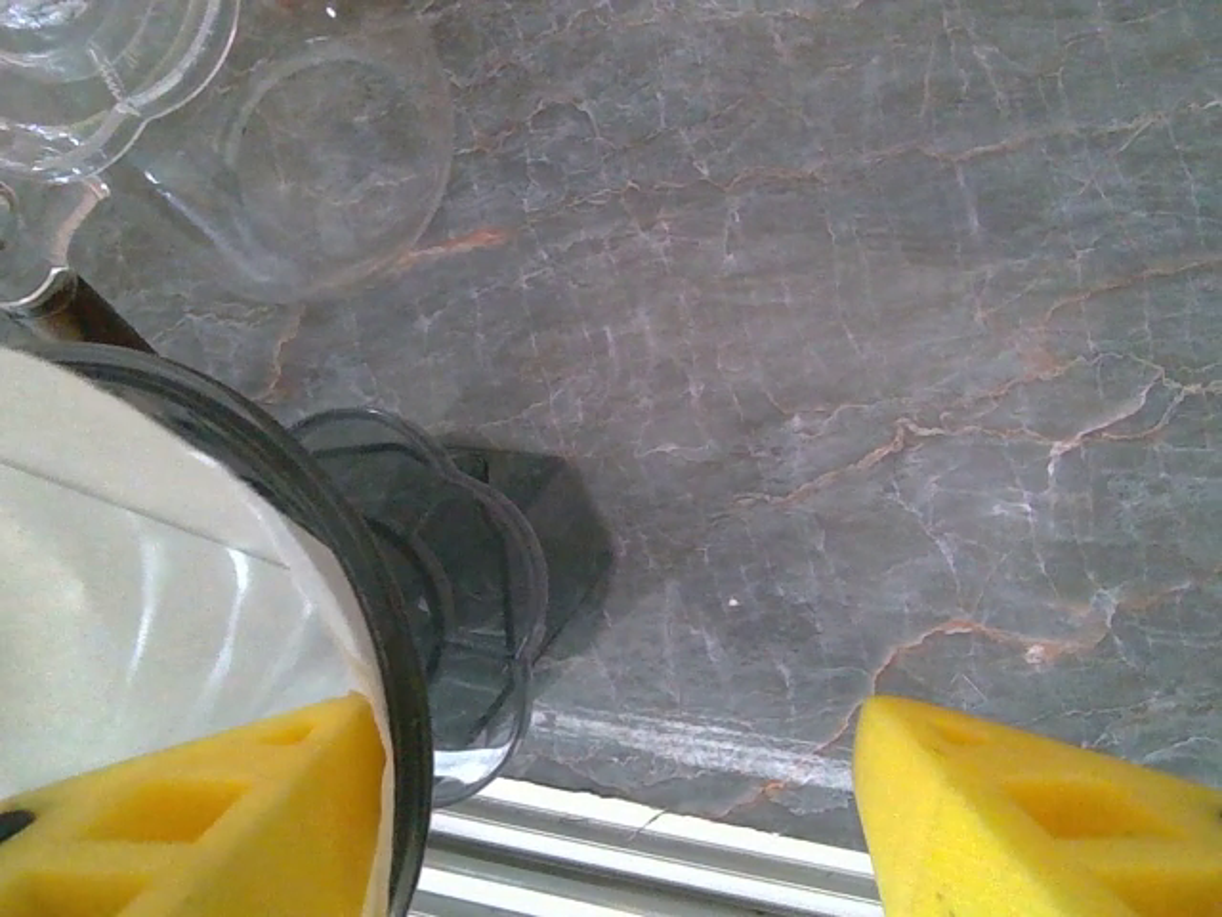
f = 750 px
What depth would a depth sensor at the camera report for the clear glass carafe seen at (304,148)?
280 millimetres
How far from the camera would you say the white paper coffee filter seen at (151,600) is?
129 millimetres
